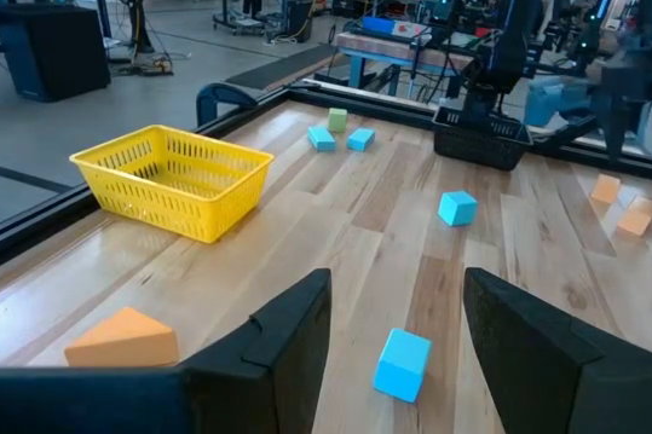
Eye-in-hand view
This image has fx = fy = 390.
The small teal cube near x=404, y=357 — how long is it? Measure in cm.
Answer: about 4.2 cm
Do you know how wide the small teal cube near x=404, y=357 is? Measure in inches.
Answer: about 1.1 in
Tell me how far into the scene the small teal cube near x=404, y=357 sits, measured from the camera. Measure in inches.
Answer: about 10.1 in
